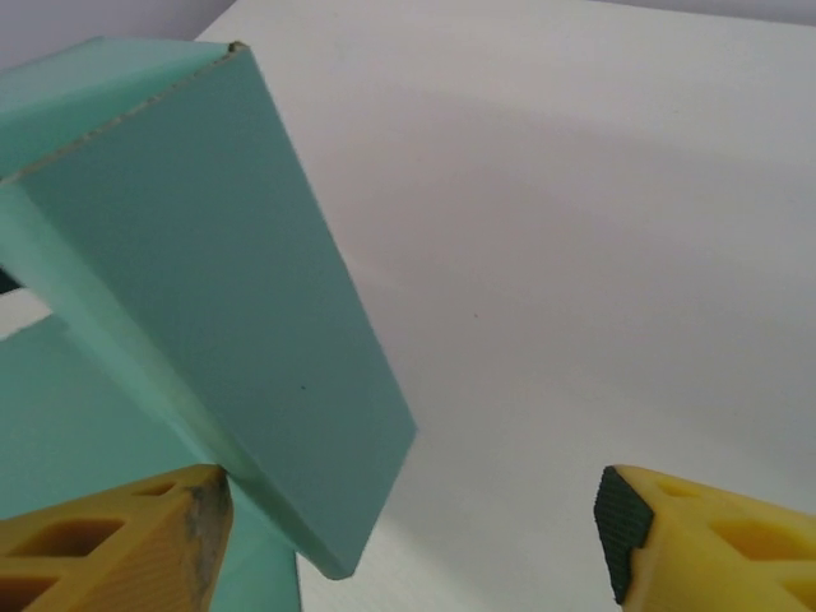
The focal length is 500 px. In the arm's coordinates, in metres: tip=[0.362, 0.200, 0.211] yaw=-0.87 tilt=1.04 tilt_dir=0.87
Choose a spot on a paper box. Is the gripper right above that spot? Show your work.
Paper box: at (217, 293)
Where the gripper would land: (524, 570)
Offset right in the picture ≈ -0.021 m
Offset up in the picture ≈ 0.024 m
Picture right, in the arm's axes = (cos(yaw), sin(yaw)) = (cos(-0.87), sin(-0.87)) = (0.645, -0.764)
Picture up, in the arm's axes = (-sin(yaw), cos(yaw)) = (0.764, 0.645)
Move = offset right * picture right + offset up * picture up = -0.021 * (0.645, -0.764) + 0.024 * (0.764, 0.645) = (0.005, 0.032) m
Goal = tip + move = (0.362, 0.200) + (0.005, 0.032) = (0.367, 0.232) m
Distance to move = sqrt(0.005^2 + 0.032^2) = 0.032 m
Lined up (within 0.02 m)? 0.032 >= 0.02, so no
